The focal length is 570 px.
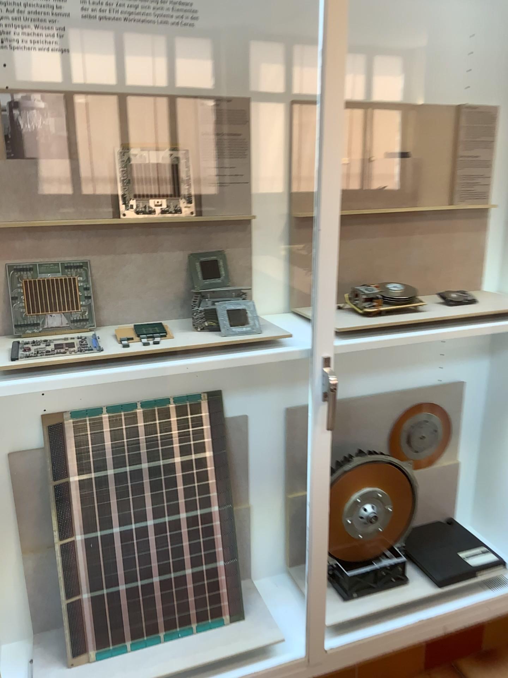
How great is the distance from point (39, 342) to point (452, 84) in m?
1.43

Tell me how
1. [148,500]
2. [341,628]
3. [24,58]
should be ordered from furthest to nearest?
[341,628], [148,500], [24,58]

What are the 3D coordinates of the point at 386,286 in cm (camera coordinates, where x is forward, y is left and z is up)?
(179, -42, 14)

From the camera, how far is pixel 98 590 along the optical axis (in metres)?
1.63

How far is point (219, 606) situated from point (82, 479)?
23.1 inches

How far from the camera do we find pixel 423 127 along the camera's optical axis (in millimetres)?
1751

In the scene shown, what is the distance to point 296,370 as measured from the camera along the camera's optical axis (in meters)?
1.86

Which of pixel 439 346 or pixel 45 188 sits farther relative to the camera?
pixel 439 346

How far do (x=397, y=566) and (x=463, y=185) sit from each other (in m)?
1.27

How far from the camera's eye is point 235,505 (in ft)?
5.97

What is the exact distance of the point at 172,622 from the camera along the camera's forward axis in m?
1.69

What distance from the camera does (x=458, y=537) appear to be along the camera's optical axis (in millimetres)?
2074

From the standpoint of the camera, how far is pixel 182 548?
1706mm

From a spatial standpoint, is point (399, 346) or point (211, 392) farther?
point (399, 346)

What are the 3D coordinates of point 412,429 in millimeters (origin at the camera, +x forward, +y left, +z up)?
(2041, -576, -351)

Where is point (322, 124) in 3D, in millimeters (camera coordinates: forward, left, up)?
(1294, -160, 473)

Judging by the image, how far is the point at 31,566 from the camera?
66.2 inches

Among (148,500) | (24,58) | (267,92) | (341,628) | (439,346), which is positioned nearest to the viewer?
(24,58)

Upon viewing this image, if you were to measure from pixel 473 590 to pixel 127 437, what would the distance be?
4.20ft

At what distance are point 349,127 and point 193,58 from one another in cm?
50

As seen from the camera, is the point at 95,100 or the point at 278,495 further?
the point at 278,495

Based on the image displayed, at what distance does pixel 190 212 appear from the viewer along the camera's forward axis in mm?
1440

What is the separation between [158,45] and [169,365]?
2.68 ft
